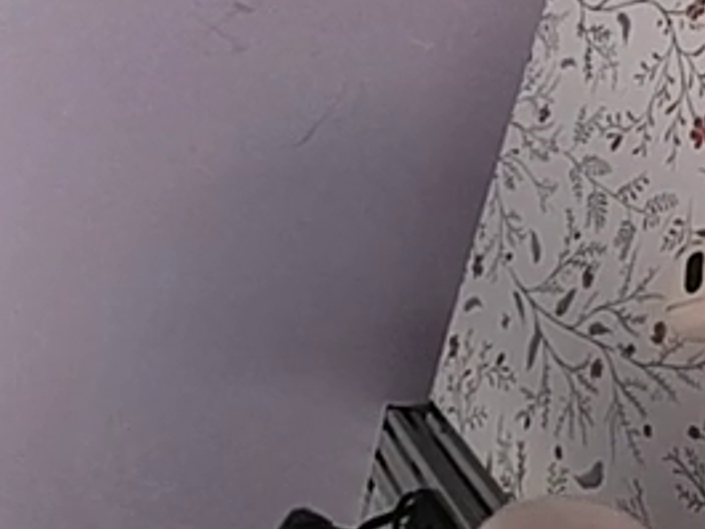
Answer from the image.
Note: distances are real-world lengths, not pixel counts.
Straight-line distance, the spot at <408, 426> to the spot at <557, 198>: 25.6cm.
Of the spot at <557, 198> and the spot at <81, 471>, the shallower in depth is the spot at <557, 198>.
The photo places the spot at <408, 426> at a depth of 73.0cm.
